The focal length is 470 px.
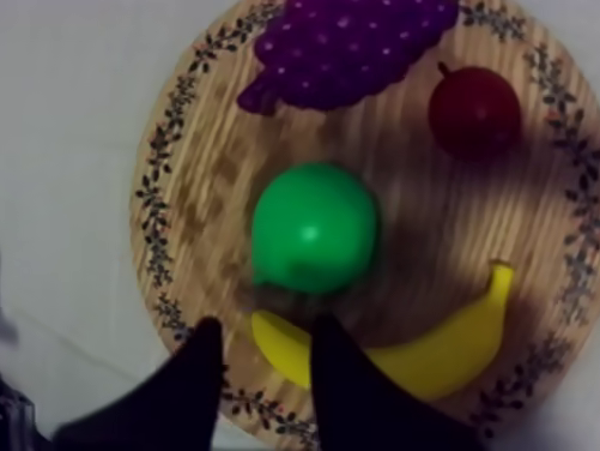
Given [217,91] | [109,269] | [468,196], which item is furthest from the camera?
[109,269]

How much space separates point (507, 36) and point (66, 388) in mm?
434

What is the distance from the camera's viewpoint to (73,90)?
362 millimetres

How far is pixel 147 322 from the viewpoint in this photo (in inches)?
12.71

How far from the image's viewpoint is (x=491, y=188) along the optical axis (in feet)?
0.762

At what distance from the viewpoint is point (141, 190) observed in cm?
31.2

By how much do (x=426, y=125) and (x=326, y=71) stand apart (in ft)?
0.212

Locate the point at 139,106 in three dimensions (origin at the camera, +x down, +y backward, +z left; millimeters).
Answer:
(-90, -329, 121)

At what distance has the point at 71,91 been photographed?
36.3 cm

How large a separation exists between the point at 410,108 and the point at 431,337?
125mm

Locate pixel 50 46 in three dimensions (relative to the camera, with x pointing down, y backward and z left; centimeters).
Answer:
(-17.4, -38.0, 24.0)

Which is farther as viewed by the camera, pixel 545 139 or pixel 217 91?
pixel 217 91

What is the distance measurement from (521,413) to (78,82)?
0.410 metres

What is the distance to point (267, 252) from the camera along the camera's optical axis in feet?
0.744

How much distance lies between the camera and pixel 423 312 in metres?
0.244

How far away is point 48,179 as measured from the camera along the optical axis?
14.72 inches

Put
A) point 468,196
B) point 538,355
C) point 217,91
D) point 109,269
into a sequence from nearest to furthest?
1. point 538,355
2. point 468,196
3. point 217,91
4. point 109,269

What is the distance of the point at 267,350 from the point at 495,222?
140 millimetres

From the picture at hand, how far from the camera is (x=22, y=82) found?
39.9 cm

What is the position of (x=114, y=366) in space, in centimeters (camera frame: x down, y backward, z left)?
(11.2, -33.7, 14.7)

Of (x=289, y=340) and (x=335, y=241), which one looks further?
(x=289, y=340)

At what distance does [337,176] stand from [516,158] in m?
0.098

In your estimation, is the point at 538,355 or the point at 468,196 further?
the point at 468,196
